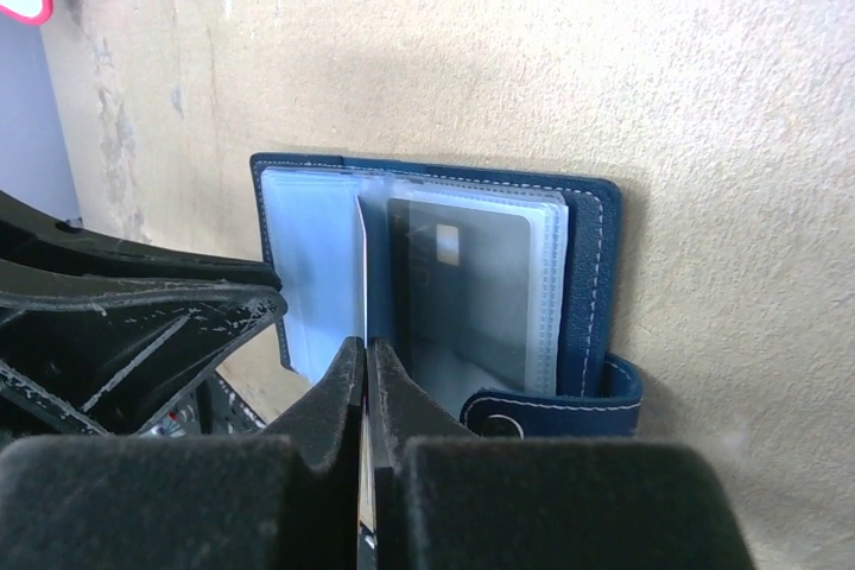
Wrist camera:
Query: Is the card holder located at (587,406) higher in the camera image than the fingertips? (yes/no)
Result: No
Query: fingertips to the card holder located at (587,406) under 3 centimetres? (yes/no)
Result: No
